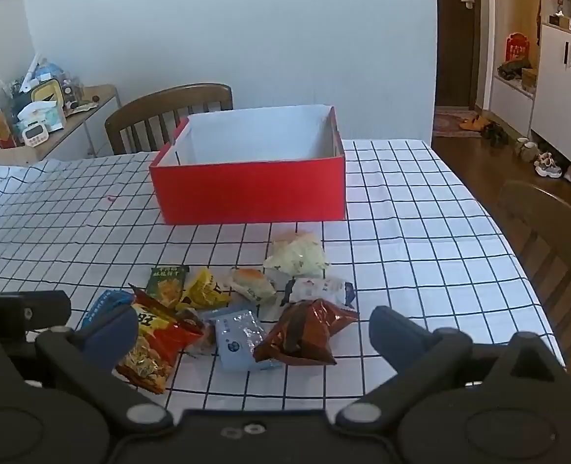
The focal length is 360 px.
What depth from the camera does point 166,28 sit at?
3.766ft

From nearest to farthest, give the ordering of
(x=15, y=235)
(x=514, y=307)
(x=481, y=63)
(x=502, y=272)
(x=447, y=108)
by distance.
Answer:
(x=514, y=307), (x=502, y=272), (x=15, y=235), (x=481, y=63), (x=447, y=108)

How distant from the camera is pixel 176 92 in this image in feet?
3.710

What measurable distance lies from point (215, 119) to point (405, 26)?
95.2cm

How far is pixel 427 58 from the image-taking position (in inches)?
48.51

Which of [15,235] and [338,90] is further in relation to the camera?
[338,90]

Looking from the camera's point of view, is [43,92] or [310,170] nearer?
[310,170]

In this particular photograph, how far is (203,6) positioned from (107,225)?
3.157 ft

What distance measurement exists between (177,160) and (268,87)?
0.846 metres

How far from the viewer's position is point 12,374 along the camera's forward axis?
57 mm

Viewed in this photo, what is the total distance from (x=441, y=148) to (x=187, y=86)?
75.08 inches

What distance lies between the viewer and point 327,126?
0.653m

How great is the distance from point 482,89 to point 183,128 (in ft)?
9.844

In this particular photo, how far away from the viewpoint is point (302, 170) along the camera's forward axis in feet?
1.571

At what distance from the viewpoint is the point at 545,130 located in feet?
6.545

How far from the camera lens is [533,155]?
2.096 m

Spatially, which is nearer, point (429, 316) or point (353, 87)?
point (429, 316)

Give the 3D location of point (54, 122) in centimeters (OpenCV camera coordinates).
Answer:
(-71.2, -34.0, 93.8)

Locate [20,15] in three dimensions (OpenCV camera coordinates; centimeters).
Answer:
(-104.2, -86.9, 98.2)

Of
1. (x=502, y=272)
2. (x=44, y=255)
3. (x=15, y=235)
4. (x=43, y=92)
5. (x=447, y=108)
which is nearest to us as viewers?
(x=502, y=272)

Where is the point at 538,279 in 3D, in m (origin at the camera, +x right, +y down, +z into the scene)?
(0.465, 0.088, 0.549)

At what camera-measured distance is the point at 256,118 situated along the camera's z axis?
0.652 m

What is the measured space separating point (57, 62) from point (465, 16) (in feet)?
9.735
